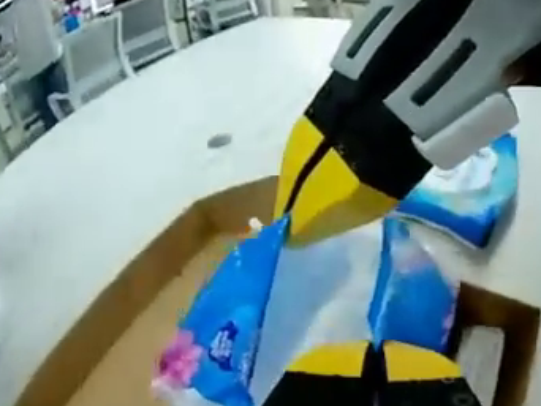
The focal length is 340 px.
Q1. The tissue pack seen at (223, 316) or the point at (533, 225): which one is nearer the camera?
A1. tissue pack seen at (223, 316)

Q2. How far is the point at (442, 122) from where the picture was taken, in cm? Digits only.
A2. 8

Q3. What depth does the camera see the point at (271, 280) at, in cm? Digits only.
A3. 12

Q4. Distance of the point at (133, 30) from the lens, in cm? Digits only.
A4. 211

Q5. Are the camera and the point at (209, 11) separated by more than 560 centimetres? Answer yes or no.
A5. No

